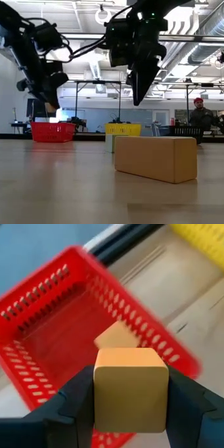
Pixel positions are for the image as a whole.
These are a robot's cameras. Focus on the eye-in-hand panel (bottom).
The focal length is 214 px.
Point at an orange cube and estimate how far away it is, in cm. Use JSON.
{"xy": [130, 390], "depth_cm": 8.3}
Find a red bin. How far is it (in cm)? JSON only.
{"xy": [36, 326], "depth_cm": 22.7}
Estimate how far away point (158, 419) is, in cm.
8.6
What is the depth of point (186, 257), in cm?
23.9
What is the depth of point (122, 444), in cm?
14.3
